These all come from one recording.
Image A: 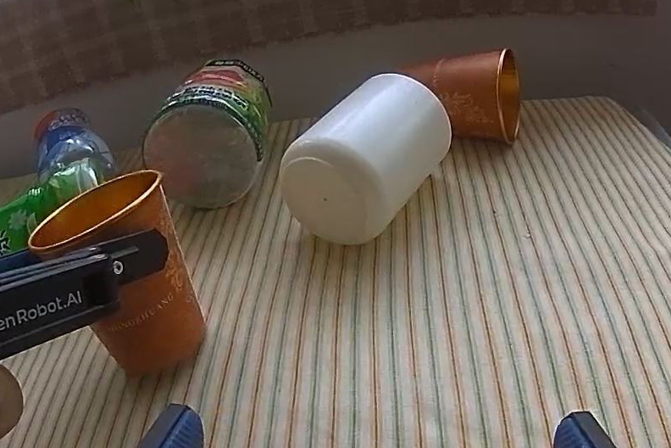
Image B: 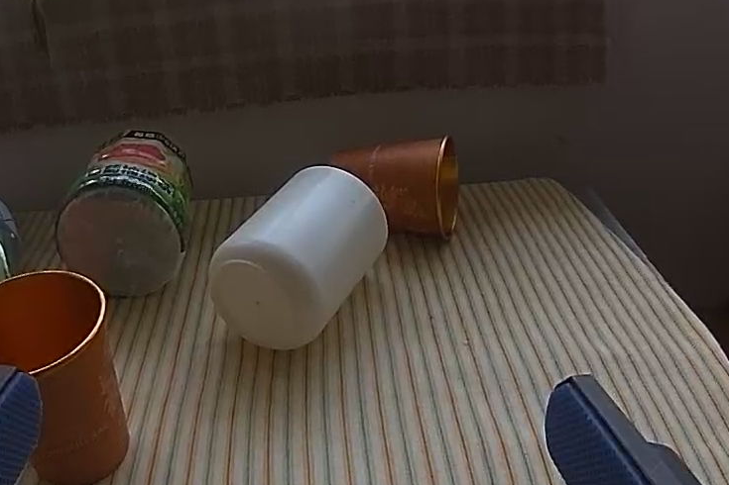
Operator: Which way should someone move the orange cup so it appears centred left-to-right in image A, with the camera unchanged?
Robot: Left
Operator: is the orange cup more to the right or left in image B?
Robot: Left
